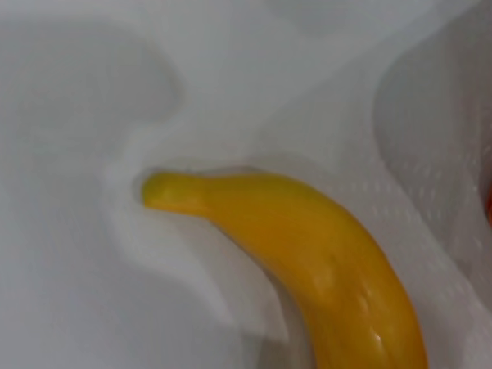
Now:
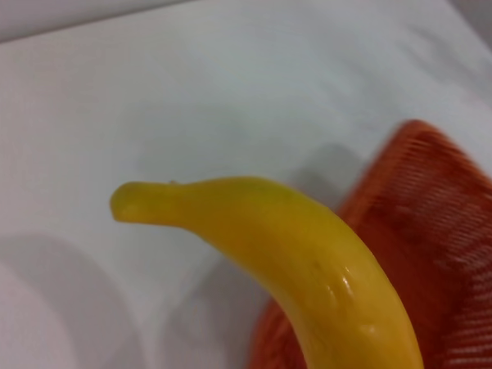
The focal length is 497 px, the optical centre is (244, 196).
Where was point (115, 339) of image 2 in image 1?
[294, 68]
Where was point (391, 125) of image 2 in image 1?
out of view
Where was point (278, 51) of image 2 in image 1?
out of view
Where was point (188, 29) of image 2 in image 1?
out of view
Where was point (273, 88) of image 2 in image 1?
out of view
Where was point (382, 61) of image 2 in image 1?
out of view
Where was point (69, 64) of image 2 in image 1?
out of view
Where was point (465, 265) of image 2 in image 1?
out of view
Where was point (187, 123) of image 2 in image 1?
out of view
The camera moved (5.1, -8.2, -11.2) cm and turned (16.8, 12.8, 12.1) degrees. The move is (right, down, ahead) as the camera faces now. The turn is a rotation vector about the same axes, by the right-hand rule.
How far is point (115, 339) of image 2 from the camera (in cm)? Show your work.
In image 1: (294, 68)
Lens distortion: small
Without the rotation = (294, 68) rotated by (-16.8, -12.8, -12.1) degrees = (171, 220)
Parallax in y = 220 - 339 = -119 px
Pixels from centre = 220 - 196 = 24 px
Depth = (focal length * move down - pixels from centre * move ahead) / parallax = (497 * (-8.2) - 24 * (-11.2)) / (-119) = (-4075.4 - (-268.8)) / (-119) = -3806.6 / (-119) = 32.0 cm
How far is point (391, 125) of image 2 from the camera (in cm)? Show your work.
In image 1: out of view, so can't triangulate
Depth ≈ 58.8 cm
